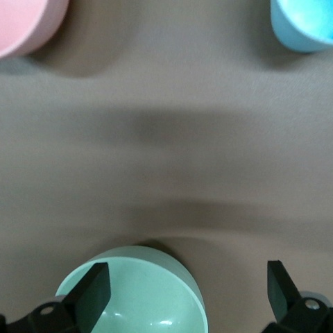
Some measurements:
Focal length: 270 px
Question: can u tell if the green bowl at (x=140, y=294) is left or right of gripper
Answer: left

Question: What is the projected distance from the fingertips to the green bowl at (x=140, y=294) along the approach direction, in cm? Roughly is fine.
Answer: about 10 cm

